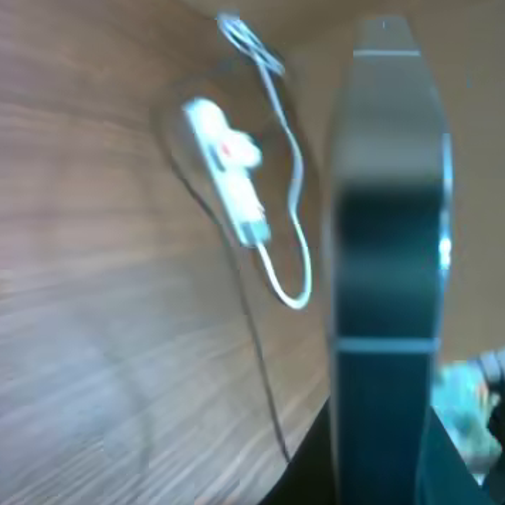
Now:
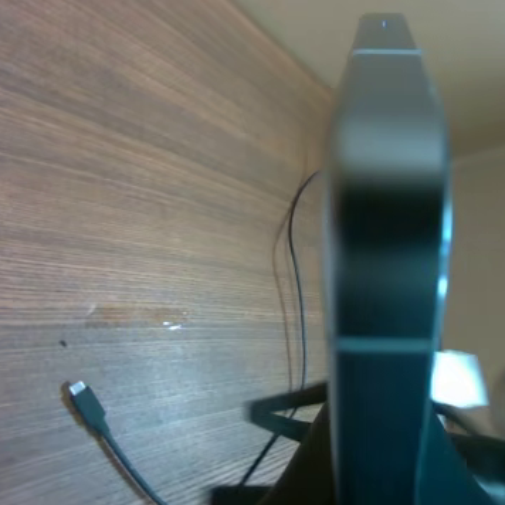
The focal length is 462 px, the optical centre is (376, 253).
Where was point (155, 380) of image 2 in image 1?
out of view
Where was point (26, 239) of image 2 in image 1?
out of view
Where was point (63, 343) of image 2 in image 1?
out of view
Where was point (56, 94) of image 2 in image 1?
out of view
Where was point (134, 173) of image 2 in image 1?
out of view
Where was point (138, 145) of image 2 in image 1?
out of view
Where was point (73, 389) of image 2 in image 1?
out of view
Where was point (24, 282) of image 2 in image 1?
out of view
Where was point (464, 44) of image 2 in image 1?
out of view
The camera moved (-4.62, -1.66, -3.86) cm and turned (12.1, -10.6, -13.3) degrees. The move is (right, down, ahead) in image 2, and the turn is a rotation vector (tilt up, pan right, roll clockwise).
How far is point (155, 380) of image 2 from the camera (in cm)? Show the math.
Match in image 1: out of view, so can't triangulate
Estimated depth: about 35.3 cm
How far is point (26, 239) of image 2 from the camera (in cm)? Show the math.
Match in image 1: out of view, so can't triangulate
Estimated depth: about 28.6 cm
